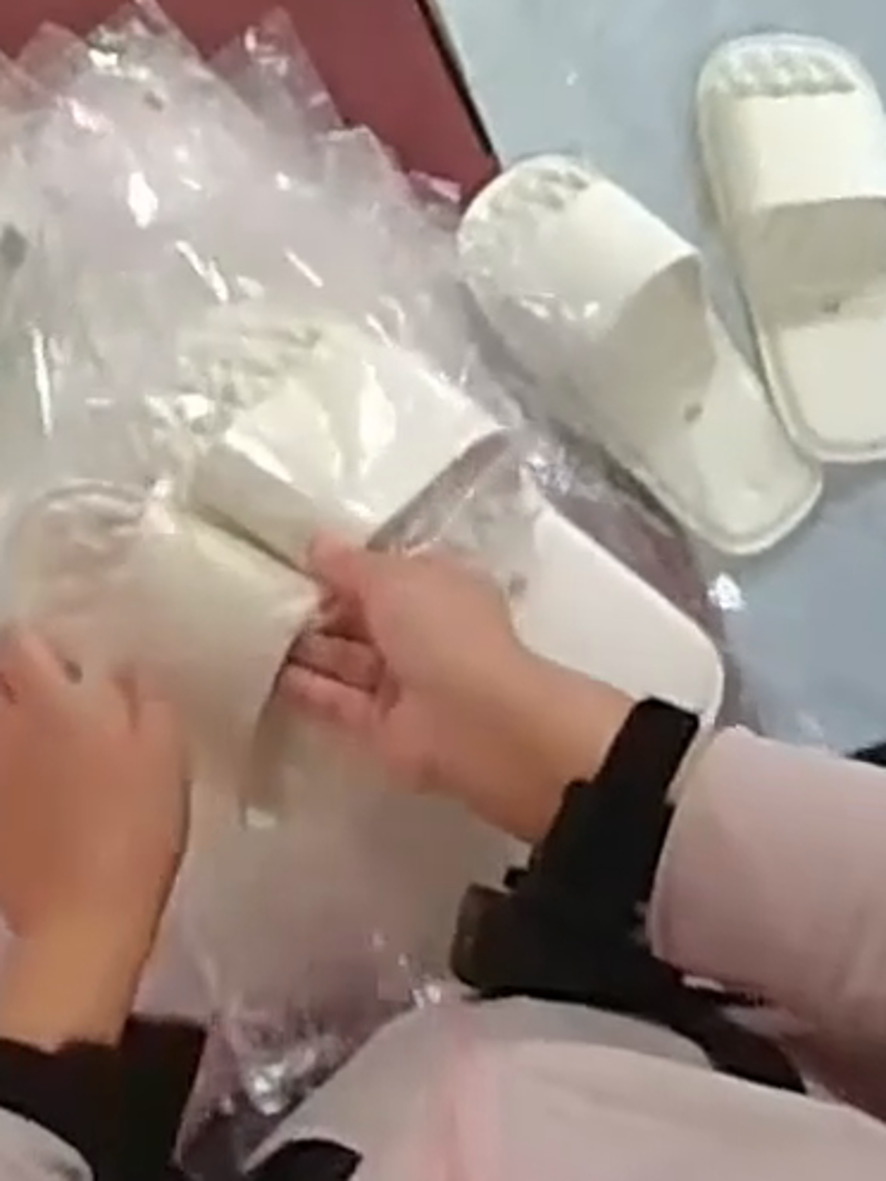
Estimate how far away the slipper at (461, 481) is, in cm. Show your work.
Opposite edges: (189, 466), (723, 670)
True span across the line of sight ≈ 23.4 cm
Span in the image = √((723 - 189)² + (670 - 466)²) = 572 px
Focal length ≈ 1600 px
Distance = focal length · true span / span in the image = 1600 · 23.4 / 572 = 65.5 cm
